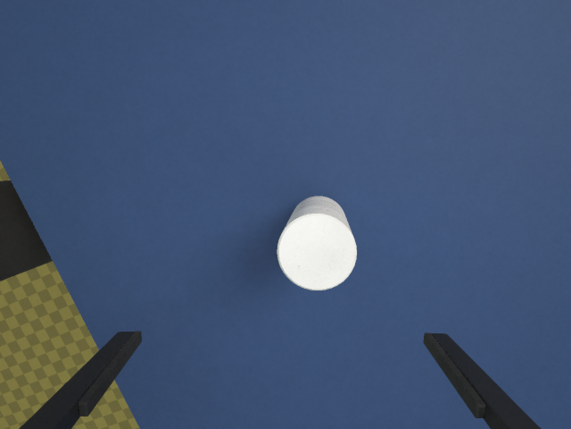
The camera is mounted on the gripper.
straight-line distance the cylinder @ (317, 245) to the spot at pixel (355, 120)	4.1 inches.
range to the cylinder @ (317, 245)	6.6 inches.
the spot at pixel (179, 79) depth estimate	9.4 inches.
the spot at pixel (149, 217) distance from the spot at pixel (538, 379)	11.8 inches.
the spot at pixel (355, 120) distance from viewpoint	9.1 inches.
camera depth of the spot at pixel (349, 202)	9.5 inches.
